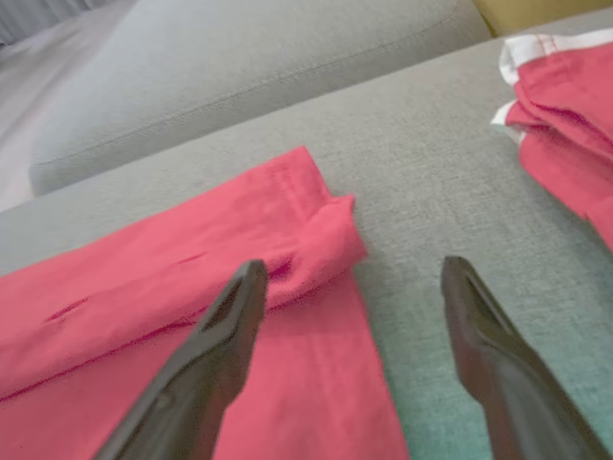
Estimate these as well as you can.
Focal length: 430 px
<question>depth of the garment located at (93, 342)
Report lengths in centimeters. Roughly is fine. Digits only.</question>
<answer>14</answer>
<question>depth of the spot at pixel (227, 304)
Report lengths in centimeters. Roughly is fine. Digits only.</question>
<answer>9</answer>
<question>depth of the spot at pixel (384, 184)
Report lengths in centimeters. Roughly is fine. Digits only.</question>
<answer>19</answer>
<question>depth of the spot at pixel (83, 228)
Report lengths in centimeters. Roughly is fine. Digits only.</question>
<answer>26</answer>
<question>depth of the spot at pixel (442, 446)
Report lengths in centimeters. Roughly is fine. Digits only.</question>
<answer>11</answer>
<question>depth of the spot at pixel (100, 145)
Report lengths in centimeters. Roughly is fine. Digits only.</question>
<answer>48</answer>
